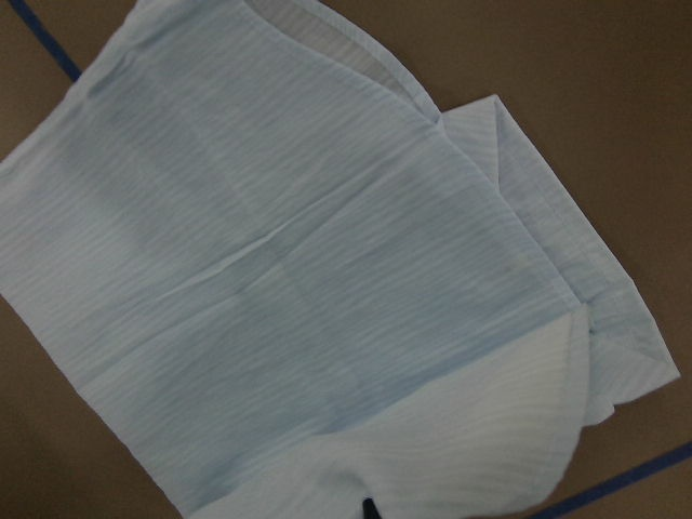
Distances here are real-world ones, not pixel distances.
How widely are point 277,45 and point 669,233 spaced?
0.848 ft

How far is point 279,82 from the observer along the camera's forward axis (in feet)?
1.017

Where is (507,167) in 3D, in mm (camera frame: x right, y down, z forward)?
(96, -54, 300)

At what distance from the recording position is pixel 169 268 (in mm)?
357

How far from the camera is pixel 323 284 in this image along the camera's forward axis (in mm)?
337

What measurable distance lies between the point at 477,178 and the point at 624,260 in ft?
0.328

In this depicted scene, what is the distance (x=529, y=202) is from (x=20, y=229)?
36.2 centimetres

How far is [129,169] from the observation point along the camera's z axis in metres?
0.344

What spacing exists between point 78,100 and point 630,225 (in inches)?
14.36

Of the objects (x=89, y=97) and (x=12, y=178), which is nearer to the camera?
(x=89, y=97)

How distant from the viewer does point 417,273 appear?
0.324 m

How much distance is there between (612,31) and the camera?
0.272 m

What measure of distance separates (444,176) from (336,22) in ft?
0.367

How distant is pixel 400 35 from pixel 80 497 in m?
0.449

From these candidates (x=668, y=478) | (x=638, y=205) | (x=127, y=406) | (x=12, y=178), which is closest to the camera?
(x=638, y=205)

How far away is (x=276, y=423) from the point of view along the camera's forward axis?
0.372 meters

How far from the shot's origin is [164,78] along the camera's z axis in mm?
323

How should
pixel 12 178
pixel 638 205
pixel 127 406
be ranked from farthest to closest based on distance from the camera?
pixel 127 406 → pixel 12 178 → pixel 638 205

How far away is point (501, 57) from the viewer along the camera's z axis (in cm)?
28.6

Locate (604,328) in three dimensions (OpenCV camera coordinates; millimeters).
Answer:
(160, 44, 311)

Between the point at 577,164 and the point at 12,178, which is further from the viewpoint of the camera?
the point at 12,178

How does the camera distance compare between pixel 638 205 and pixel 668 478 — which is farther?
pixel 668 478

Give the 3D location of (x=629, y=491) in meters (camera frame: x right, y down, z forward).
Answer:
(0.189, 0.156, 0.333)
